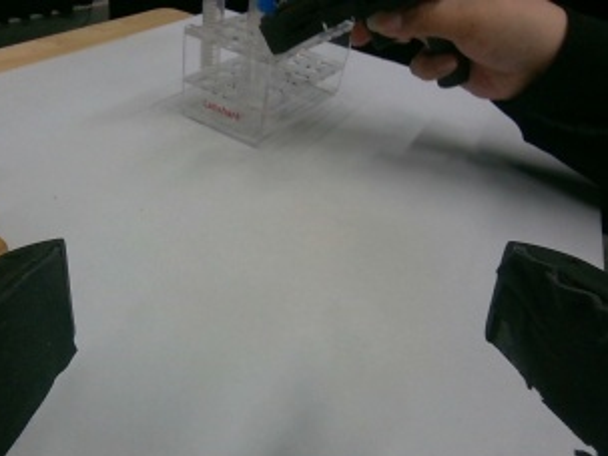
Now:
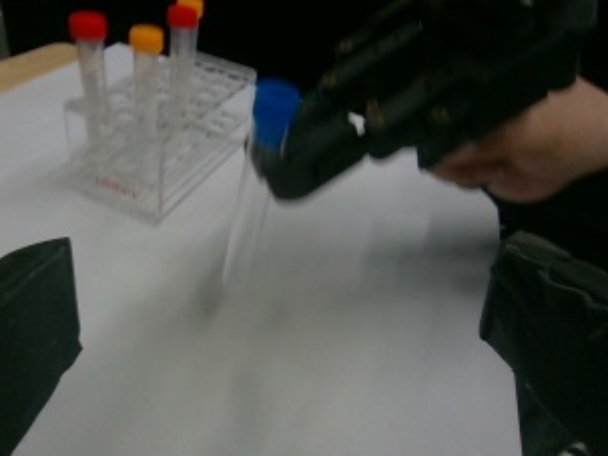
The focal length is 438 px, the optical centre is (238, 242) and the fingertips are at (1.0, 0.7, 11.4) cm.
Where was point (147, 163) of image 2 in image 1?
[253, 90]
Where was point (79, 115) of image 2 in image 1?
[196, 40]
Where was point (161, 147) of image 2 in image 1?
[267, 75]
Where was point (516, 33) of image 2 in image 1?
out of view
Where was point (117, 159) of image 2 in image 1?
[225, 86]
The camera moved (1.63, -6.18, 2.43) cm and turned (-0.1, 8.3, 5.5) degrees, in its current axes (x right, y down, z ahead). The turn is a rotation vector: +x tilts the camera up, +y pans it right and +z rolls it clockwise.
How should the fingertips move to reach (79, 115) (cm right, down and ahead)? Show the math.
Same point in image 1: (196, 40)
Lens distortion: small
Corrected for the turn = (196, 40) rotated by (0.1, -8.3, -5.5) degrees = (111, 42)
Disparity in y = 42 - 115 = -73 px
Pixels from centre = 42 - 242 = -200 px
Depth = (focal length * move down - pixels from centre * move ahead) / disparity = (438 * (-6.18) - (-200) * 2.43) / (-73) = (-2706.84 - (-486)) / (-73) = -2220.84 / (-73) = 30.4 cm
Right of the camera ~ -11.2 cm
Down from the camera ~ -8.8 cm
From the fingertips = (right, down, depth) - fingertips = (-11.2, -8.8, 30.4) - (1.0, 0.7, 11.4) = (-12.2, -9.5, 19.0) cm
Is that point where the fingertips would close? no
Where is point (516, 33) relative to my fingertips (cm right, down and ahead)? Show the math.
Same point in image 1: out of view, so can't triangulate
Depth ~ 16.1 cm
Right of the camera = (x - centre x) * depth / focal length = (516 - 238) * 16.1 / 438 = 10.2 cm
Down from the camera = (y - centre y) * depth / focal length = (33 - 242) * 16.1 / 438 = -7.7 cm
From the fingertips = (right, down, depth) - fingertips = (10.2, -7.7, 16.1) - (1.0, 0.7, 11.4) = (9.2, -8.4, 4.7) cm
Is that point where the fingertips would close? no
